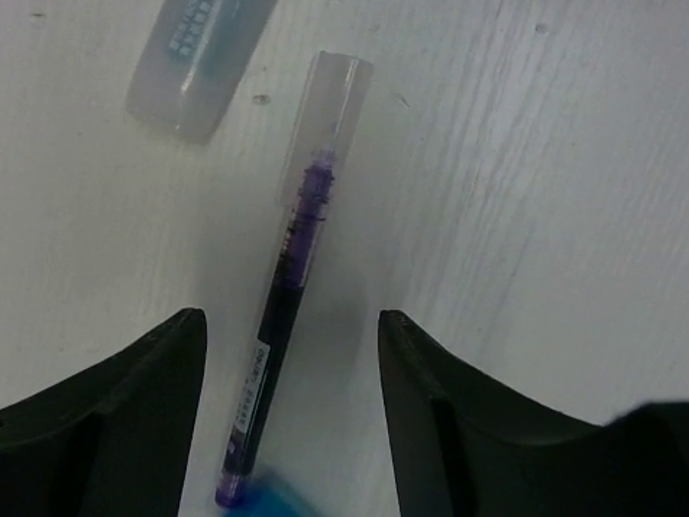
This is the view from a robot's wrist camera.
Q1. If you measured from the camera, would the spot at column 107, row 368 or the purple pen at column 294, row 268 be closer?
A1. The spot at column 107, row 368 is nearer the lens.

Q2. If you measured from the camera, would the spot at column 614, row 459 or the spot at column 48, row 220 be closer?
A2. The spot at column 614, row 459 is nearer the lens.

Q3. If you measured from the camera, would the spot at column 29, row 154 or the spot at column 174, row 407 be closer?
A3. The spot at column 174, row 407 is nearer the lens.

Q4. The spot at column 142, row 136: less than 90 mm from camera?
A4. No.

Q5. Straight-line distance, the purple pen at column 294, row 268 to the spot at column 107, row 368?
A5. Best guess: 71 mm.

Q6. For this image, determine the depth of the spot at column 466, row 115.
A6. Looks like 158 mm.

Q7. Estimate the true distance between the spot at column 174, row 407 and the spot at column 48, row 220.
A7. That's roughly 81 mm.

